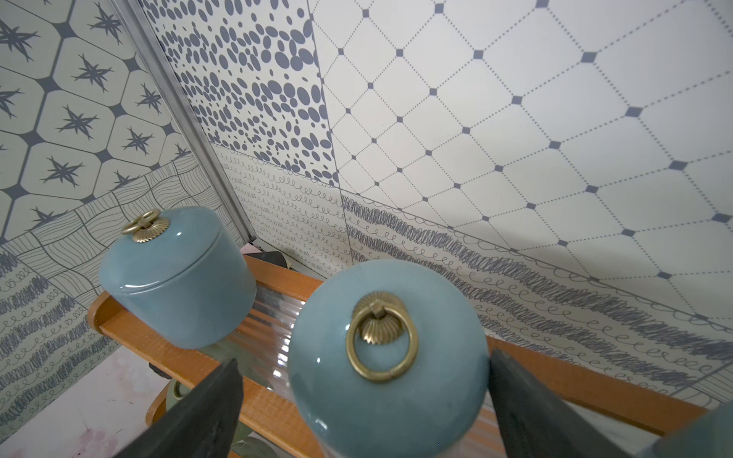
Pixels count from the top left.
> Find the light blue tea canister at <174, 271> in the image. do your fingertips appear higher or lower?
lower
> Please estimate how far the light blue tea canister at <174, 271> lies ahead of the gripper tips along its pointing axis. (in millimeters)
63
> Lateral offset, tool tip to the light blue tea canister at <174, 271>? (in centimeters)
left 11.5
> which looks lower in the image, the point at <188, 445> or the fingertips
the point at <188, 445>
